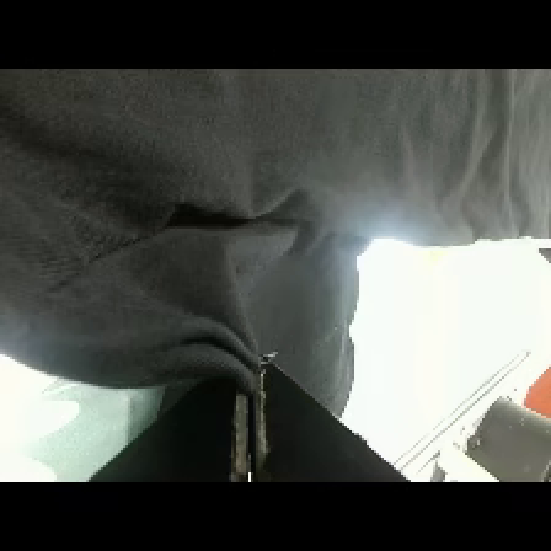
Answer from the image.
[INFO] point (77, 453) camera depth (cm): 19.3
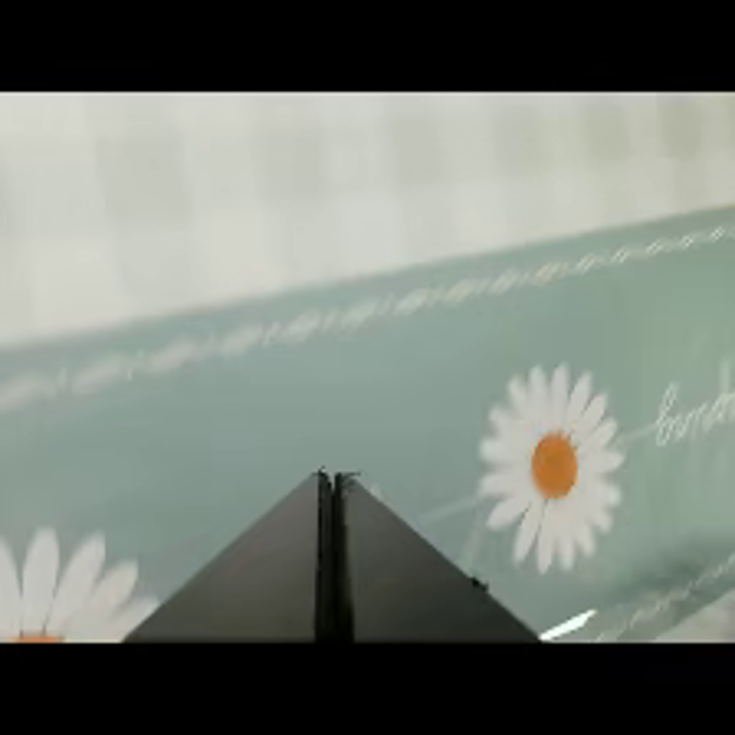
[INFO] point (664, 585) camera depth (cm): 53.1
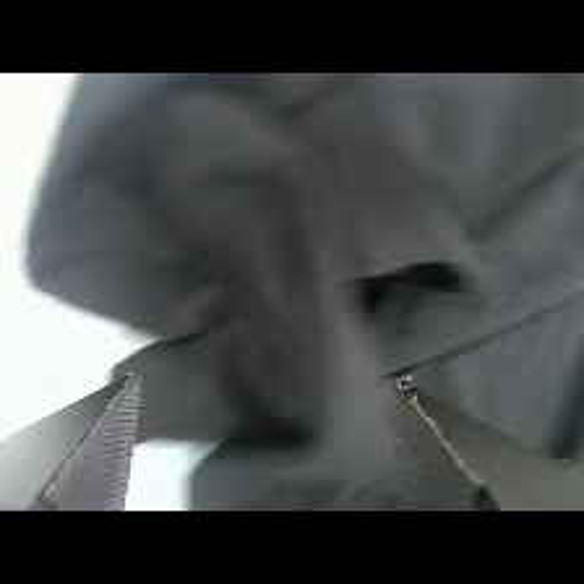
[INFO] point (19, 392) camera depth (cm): 25.6
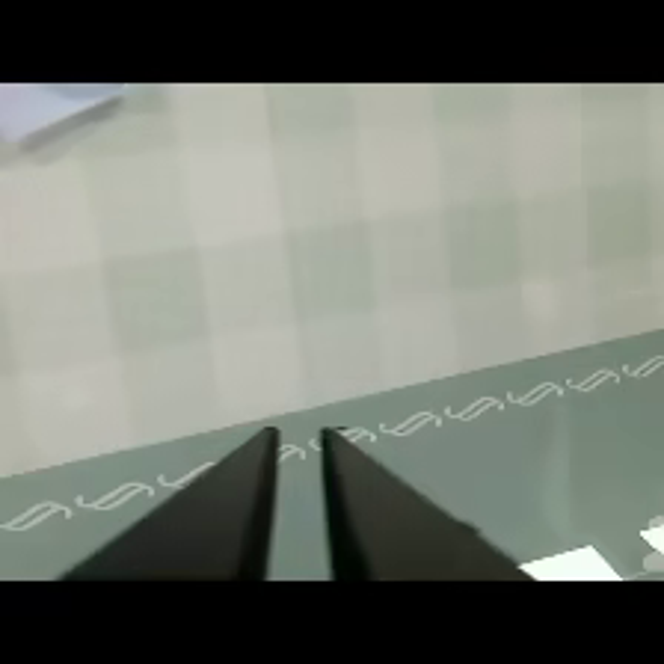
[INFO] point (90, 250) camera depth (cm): 28.5
